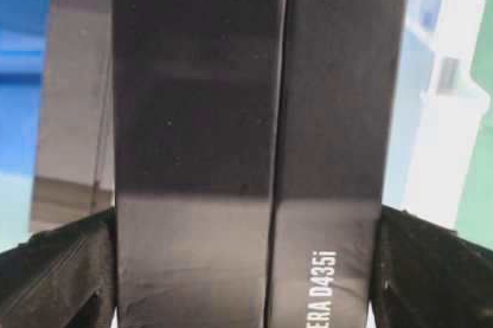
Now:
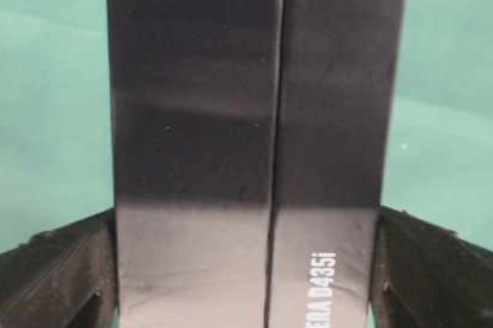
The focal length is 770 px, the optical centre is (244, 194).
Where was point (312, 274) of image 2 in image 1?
moved
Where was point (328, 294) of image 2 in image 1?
moved
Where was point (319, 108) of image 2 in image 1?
moved
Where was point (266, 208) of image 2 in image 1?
moved
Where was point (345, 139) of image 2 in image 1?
moved
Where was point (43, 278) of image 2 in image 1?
on the gripper
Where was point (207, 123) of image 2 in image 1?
moved
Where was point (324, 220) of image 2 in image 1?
moved
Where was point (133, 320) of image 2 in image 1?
moved
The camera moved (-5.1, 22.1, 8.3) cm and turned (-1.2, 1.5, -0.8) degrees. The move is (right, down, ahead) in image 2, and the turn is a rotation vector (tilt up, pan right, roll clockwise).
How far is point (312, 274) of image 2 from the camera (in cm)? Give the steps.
Match in image 1: it moved, so can't triangulate
Depth ≈ 14.4 cm
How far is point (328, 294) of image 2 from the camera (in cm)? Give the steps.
Match in image 1: it moved, so can't triangulate
Depth ≈ 14.6 cm
